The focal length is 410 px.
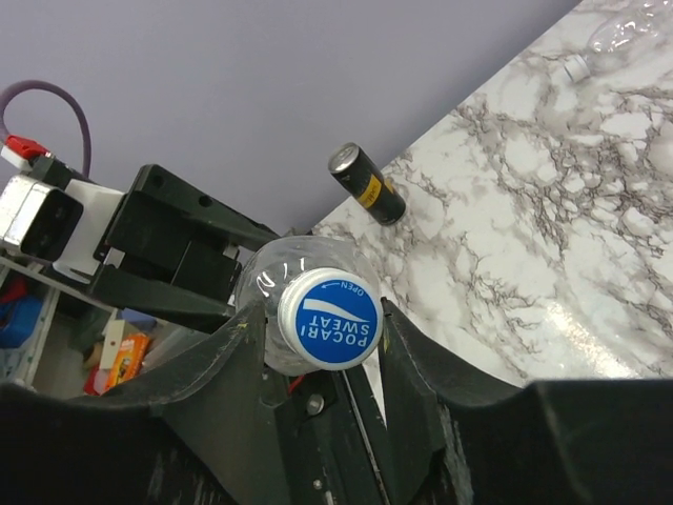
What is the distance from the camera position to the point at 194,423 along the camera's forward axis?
73mm

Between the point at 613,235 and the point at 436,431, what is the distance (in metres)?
0.485

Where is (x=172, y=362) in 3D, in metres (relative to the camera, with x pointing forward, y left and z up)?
(0.091, 0.037, -0.024)

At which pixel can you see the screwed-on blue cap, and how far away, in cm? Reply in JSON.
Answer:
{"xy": [327, 319], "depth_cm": 12.1}

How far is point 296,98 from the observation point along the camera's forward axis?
0.676m

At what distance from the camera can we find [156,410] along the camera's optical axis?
2.29 inches

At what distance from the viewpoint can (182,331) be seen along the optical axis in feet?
2.964

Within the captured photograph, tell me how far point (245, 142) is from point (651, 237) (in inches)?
22.94

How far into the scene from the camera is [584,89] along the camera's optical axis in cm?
57.3

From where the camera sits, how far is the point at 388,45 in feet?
2.180

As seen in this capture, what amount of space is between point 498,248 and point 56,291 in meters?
2.583

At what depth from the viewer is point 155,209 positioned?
278mm

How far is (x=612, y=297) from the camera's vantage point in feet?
1.380

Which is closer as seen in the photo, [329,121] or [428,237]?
[428,237]

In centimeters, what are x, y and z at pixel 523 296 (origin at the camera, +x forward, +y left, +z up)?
(48.0, -21.5, -4.8)

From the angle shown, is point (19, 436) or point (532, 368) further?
point (532, 368)

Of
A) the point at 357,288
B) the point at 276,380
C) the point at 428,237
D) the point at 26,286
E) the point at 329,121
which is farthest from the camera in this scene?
the point at 26,286

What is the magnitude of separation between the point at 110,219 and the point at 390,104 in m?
0.572
